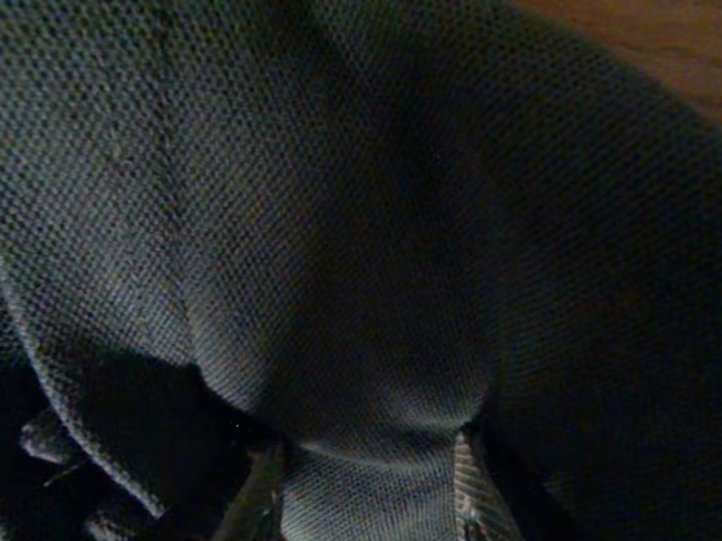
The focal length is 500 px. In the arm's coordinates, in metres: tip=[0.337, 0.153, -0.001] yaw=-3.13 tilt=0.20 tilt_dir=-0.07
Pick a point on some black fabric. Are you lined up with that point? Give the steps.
Black fabric: at (348, 226)
Spot straight below the gripper: (371, 460)
Gap right in the picture ≈ -0.002 m
Gap up in the picture ≈ 0.048 m
Picture right, in the arm's axes = (cos(yaw), sin(yaw)) = (cos(-3.13), sin(-3.13)) = (-1.000, -0.012)
Picture up, in the arm's axes = (-sin(yaw), cos(yaw)) = (0.012, -1.000)
Move = gap right · picture right + gap up · picture up = -0.002 · (-1.000, -0.012) + 0.048 · (0.012, -1.000) = (0.003, -0.048) m
Target = tip + move = (0.337, 0.153) + (0.003, -0.048) = (0.340, 0.105) m
Length of the move = √(0.003² + (-0.048)²) = 0.048 m
Lined up (within 0.02 m)? 0.048 ≥ 0.02, so no
